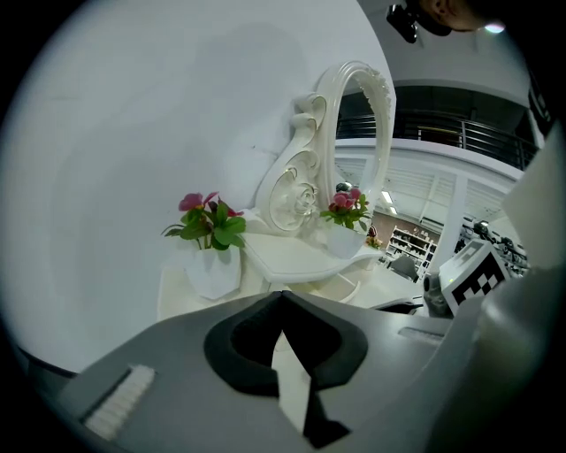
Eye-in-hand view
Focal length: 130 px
In this image, the depth of the point at (225, 215) is roughly 0.15 m.
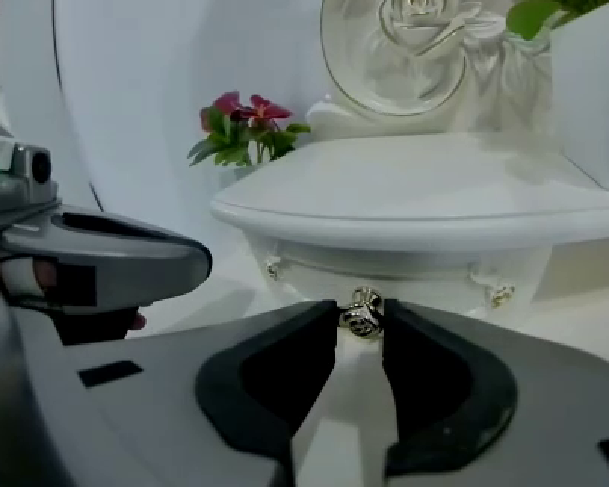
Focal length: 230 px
In this image, the depth of the point at (173, 94) is roughly 0.30 m.
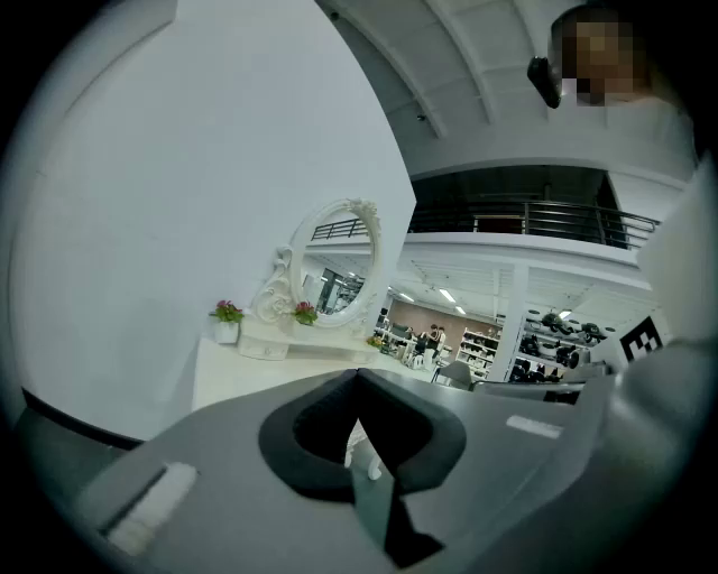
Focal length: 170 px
In this image, the depth of the point at (397, 314) is roughly 5.81 m.
